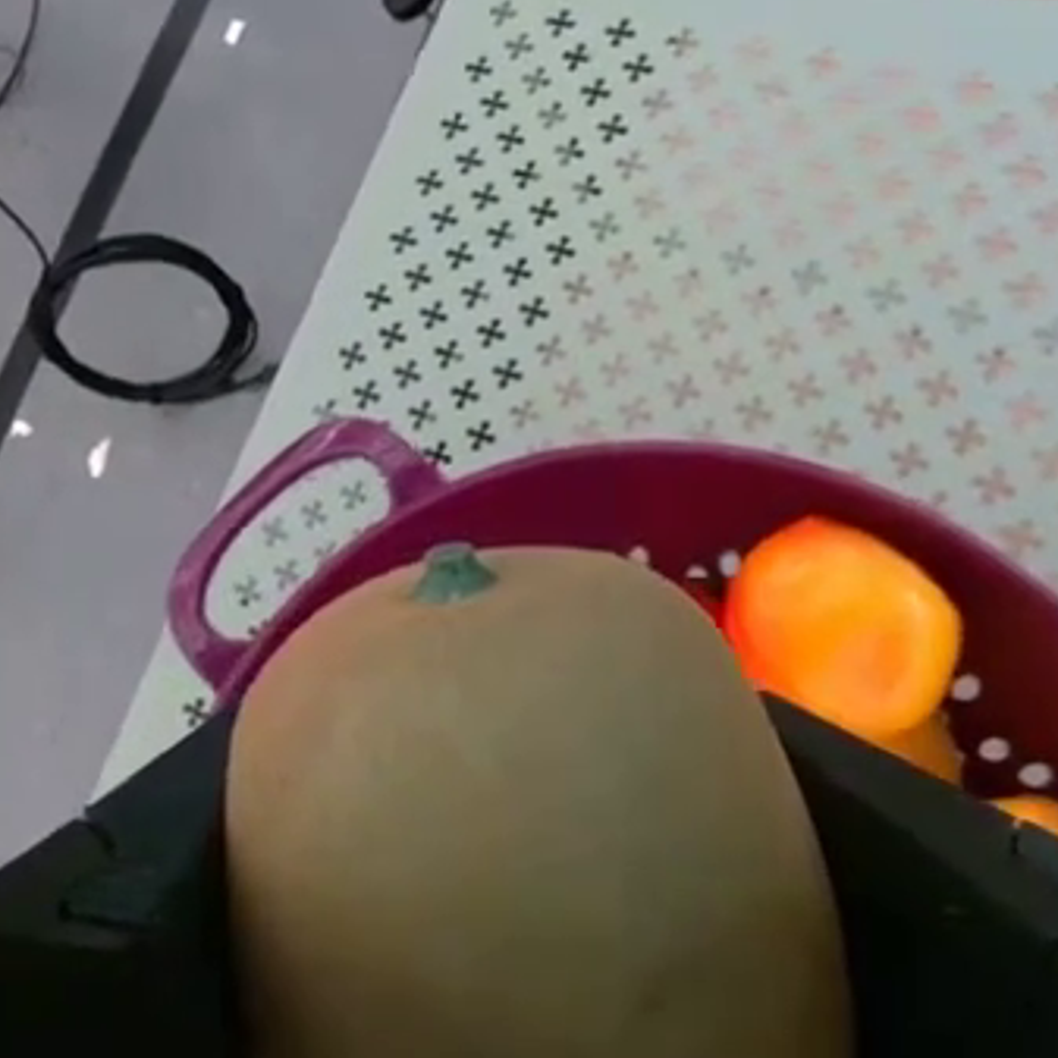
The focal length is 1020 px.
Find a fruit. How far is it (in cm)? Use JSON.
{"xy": [535, 927], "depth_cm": 6.8}
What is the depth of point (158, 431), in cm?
152.4
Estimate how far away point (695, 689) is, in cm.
7.7
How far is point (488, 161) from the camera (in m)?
0.250
